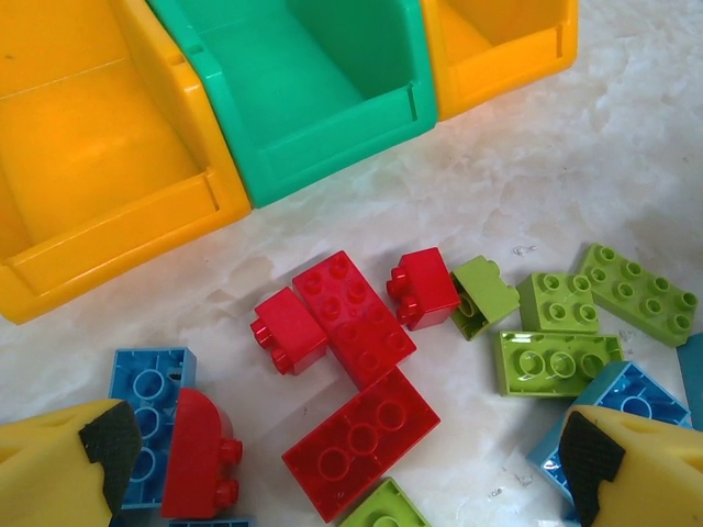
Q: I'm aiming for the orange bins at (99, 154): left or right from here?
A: Left, as far as I can tell.
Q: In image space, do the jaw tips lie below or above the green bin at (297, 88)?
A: In the frame, the jaw tips are below the green bin at (297, 88).
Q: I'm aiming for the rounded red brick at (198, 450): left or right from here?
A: Left, as far as I can tell.
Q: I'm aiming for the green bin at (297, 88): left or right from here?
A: Left, as far as I can tell.
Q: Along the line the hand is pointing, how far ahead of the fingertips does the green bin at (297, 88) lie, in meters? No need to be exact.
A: About 0.25 m along the axis.
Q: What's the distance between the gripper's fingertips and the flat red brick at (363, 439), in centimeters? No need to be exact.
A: 10 cm away.
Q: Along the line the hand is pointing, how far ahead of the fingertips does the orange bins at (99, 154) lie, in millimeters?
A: 194 mm more.
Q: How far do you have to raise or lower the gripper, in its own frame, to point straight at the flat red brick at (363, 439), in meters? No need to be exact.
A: In the end effector's frame, the vertical correction needed to align with the flat red brick at (363, 439) is 0.08 m down.
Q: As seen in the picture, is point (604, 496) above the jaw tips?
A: No.
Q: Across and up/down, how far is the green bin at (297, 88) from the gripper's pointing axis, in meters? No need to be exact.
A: In the gripper frame, pointing the fingers straight at the green bin at (297, 88) calls for a shift of 0.03 m to the left and 0.05 m up.
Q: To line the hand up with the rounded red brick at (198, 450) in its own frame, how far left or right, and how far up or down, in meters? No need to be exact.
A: Move the gripper 0.06 m to the left and 0.07 m down.
